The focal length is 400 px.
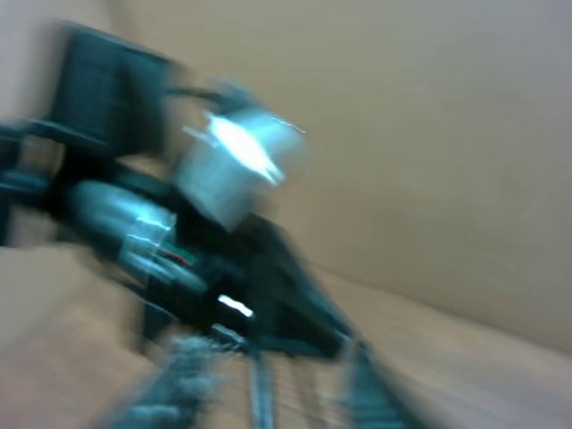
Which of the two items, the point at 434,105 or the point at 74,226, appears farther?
the point at 434,105

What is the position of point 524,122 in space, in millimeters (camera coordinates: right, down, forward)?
(306, -119, 507)

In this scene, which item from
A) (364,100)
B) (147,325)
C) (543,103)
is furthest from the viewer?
(364,100)

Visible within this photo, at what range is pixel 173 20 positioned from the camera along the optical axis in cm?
80.5

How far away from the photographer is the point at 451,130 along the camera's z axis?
0.574 meters

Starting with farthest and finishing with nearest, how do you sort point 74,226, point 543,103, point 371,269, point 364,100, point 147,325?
1. point 371,269
2. point 364,100
3. point 543,103
4. point 74,226
5. point 147,325

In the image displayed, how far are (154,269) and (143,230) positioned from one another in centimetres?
2.6

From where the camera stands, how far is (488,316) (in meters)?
0.712

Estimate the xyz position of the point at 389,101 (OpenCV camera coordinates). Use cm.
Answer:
(15.9, -17.4, 60.8)

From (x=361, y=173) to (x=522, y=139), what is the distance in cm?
26.4

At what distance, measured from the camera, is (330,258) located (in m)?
0.901

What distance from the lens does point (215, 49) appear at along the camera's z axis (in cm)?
77.6

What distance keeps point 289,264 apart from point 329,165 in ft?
1.844

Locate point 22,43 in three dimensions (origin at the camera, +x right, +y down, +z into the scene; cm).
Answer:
(-53.3, -34.6, 78.0)

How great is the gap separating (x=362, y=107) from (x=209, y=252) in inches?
20.08

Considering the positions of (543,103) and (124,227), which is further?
(543,103)

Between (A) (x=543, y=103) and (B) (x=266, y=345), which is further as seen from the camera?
(A) (x=543, y=103)

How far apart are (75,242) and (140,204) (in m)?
0.049

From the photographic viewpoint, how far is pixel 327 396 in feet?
2.212

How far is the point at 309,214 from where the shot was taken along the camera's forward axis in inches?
34.17

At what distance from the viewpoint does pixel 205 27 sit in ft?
2.495

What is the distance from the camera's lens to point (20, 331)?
0.918 metres

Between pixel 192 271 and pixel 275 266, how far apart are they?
0.140 feet
